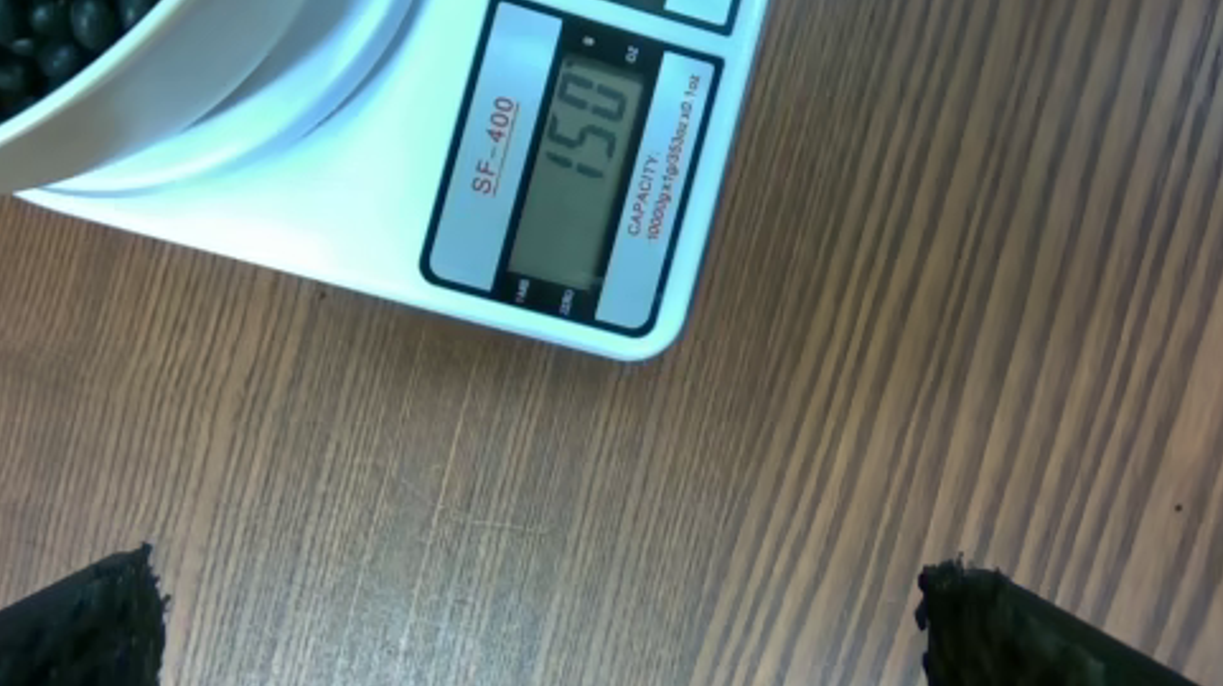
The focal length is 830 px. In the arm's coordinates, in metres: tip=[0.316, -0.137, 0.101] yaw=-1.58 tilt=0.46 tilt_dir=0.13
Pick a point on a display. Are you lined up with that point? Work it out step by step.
Display: at (593, 115)
Spot straight below the gripper: (589, 448)
Offset right in the picture ≈ 0.000 m
Offset up in the picture ≈ 0.079 m
Picture right, in the arm's axes = (cos(yaw), sin(yaw)) = (cos(-1.58), sin(-1.58)) = (-0.009, -1.000)
Picture up, in the arm's axes = (-sin(yaw), cos(yaw)) = (1.000, -0.009)
Move = offset right · picture right + offset up · picture up = 0.000 · (-0.009, -1.000) + 0.079 · (1.000, -0.009) = (0.079, -0.001) m
Target = tip + move = (0.316, -0.137) + (0.079, -0.001) = (0.395, -0.138) m
Distance to move = √(0.079² + (-0.001)²) = 0.079 m
Lined up (within 0.02 m)? 0.079 ≥ 0.02, so no
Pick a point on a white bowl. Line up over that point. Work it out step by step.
White bowl: at (191, 52)
Spot straight below the gripper: (589, 448)
Offset right in the picture ≈ -0.054 m
Offset up in the picture ≈ 0.070 m
Picture right, in the arm's axes = (cos(yaw), sin(yaw)) = (cos(-1.58), sin(-1.58)) = (-0.009, -1.000)
Picture up, in the arm's axes = (-sin(yaw), cos(yaw)) = (1.000, -0.009)
Move = offset right · picture right + offset up · picture up = -0.054 · (-0.009, -1.000) + 0.070 · (1.000, -0.009) = (0.070, 0.053) m
Target = tip + move = (0.316, -0.137) + (0.070, 0.053) = (0.386, -0.084) m
Distance to move = √(0.070² + 0.053²) = 0.088 m
Lined up before the move (within 0.02 m)? 0.088 ≥ 0.02, so no
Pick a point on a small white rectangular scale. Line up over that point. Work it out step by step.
Small white rectangular scale: at (497, 194)
Spot straight below the gripper: (589, 448)
Offset right in the picture ≈ -0.022 m
Offset up in the picture ≈ 0.061 m
Picture right, in the arm's axes = (cos(yaw), sin(yaw)) = (cos(-1.58), sin(-1.58)) = (-0.009, -1.000)
Picture up, in the arm's axes = (-sin(yaw), cos(yaw)) = (1.000, -0.009)
Move = offset right · picture right + offset up · picture up = -0.022 · (-0.009, -1.000) + 0.061 · (1.000, -0.009) = (0.061, 0.021) m
Target = tip + move = (0.316, -0.137) + (0.061, 0.021) = (0.377, -0.116) m
Distance to move = √(0.061² + 0.021²) = 0.065 m
Lined up before the move (within 0.02 m)? 0.065 ≥ 0.02, so no
